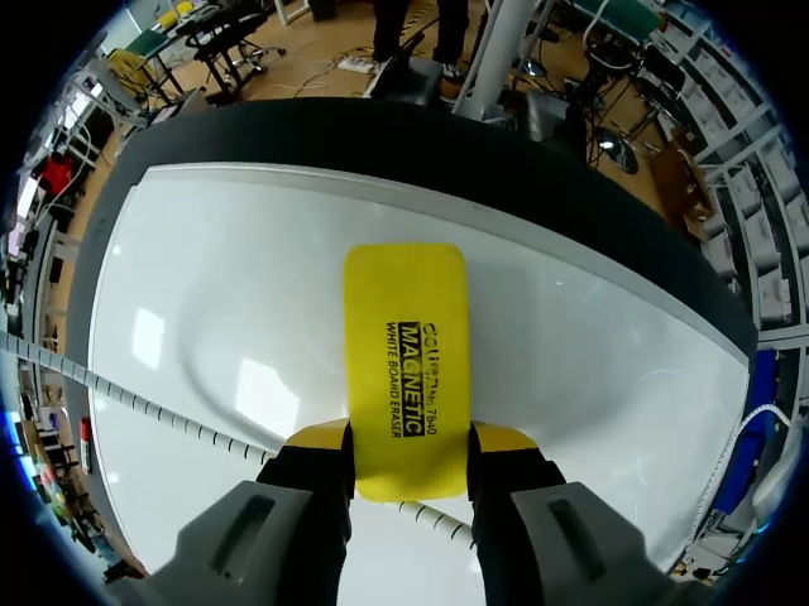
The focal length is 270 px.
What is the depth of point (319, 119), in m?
0.150
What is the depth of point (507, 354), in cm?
13.0
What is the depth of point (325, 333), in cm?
12.8
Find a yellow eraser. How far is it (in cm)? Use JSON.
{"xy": [406, 289], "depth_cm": 9.5}
